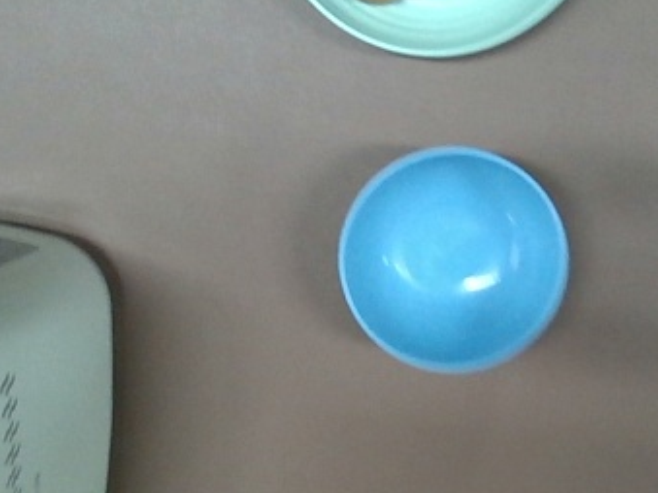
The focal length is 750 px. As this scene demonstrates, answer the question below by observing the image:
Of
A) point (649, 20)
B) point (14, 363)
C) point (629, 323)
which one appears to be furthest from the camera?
point (629, 323)

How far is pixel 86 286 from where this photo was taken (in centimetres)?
48.9

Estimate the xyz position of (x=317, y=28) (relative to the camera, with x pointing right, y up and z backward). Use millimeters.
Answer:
(-6, 134, -478)

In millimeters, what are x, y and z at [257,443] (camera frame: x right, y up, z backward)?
(-51, -143, -543)

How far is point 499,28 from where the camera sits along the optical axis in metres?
0.444

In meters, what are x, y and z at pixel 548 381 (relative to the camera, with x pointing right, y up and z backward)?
(0.152, -0.093, -0.503)

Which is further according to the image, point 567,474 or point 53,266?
point 567,474

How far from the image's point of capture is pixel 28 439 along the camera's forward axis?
416 mm

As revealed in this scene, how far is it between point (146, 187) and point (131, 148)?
0.027 meters

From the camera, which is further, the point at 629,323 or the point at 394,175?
the point at 629,323

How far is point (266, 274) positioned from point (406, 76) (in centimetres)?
15.9

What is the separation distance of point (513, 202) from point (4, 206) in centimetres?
33.8

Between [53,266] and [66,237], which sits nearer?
[53,266]

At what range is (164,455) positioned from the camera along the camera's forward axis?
55.6 centimetres

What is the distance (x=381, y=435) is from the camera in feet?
1.734

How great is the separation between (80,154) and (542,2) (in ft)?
1.009

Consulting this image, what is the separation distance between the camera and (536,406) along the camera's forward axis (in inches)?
19.98

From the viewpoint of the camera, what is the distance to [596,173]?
47.1 centimetres

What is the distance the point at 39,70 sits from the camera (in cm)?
50.8

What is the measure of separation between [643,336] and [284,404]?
0.253 m

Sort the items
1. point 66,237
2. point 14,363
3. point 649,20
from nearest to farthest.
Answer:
point 14,363 < point 649,20 < point 66,237

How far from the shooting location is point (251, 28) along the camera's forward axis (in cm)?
48.4

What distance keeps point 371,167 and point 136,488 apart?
296 mm
